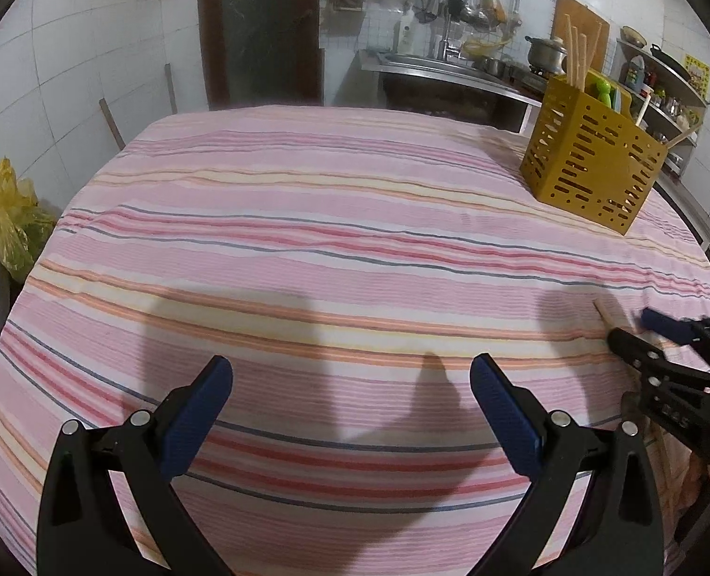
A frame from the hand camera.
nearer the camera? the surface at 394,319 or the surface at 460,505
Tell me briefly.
The closer one is the surface at 460,505.
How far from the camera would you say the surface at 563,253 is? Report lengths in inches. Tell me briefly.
7.7 inches, roughly.
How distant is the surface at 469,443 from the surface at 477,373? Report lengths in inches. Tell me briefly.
Close to 1.4 inches.
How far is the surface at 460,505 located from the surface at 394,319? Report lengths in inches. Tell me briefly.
roughly 3.9 inches
